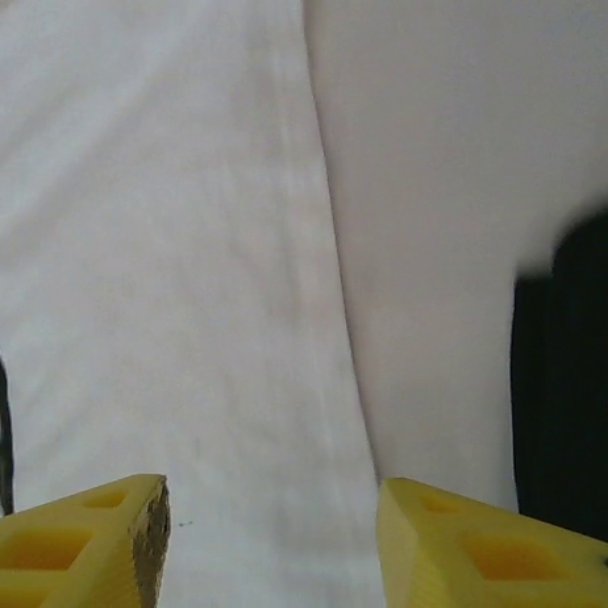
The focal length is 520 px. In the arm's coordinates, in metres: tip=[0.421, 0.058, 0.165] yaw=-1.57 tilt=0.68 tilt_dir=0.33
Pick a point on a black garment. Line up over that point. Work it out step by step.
Black garment: pixel (602, 325)
Spot straight below the gripper: (355, 443)
Offset right in the picture: about 0.093 m
Offset up in the picture: about 0.046 m
Picture right, in the arm's axes = (cos(yaw), sin(yaw)) = (cos(-1.57), sin(-1.57)) = (0.001, -1.000)
Picture up, in the arm's axes = (-sin(yaw), cos(yaw)) = (1.000, 0.001)
Move = offset right * picture right + offset up * picture up = 0.093 * (0.001, -1.000) + 0.046 * (1.000, 0.001) = (0.046, -0.093) m
Target = tip + move = (0.421, 0.058) + (0.046, -0.093) = (0.467, -0.035) m
Distance to move = sqrt(0.046^2 + (-0.093)^2) = 0.104 m
Lined up to begin with (within 0.02 m)? 0.104 >= 0.02, so no
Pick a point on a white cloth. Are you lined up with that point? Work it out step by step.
White cloth: pixel (92, 174)
Spot straight below the gripper: (355, 443)
Offset right in the picture: about -0.149 m
Offset up in the picture: about 0.149 m
Picture right, in the arm's axes = (cos(yaw), sin(yaw)) = (cos(-1.57), sin(-1.57)) = (0.001, -1.000)
Picture up, in the arm's axes = (-sin(yaw), cos(yaw)) = (1.000, 0.001)
Move = offset right * picture right + offset up * picture up = -0.149 * (0.001, -1.000) + 0.149 * (1.000, 0.001) = (0.149, 0.149) m
Target = tip + move = (0.421, 0.058) + (0.149, 0.149) = (0.570, 0.207) m
Distance to move = sqrt(0.149^2 + 0.149^2) = 0.211 m
Lined up (within 0.02 m)? 0.211 >= 0.02, so no
